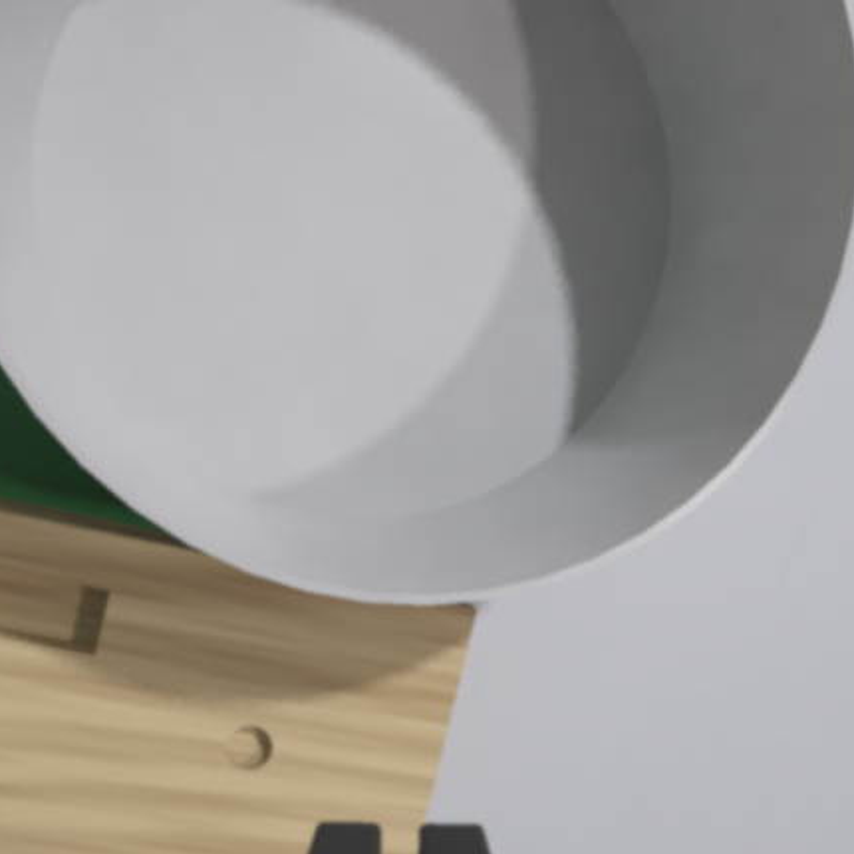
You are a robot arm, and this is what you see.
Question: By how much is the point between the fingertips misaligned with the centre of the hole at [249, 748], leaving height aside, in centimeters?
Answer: 4 cm

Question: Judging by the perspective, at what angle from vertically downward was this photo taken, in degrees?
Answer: 13°

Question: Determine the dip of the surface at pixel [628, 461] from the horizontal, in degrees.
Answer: 85°

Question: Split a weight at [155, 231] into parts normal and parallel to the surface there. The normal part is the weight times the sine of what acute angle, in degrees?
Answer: 90°

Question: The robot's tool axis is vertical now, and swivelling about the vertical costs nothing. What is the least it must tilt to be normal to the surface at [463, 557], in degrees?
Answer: 87°

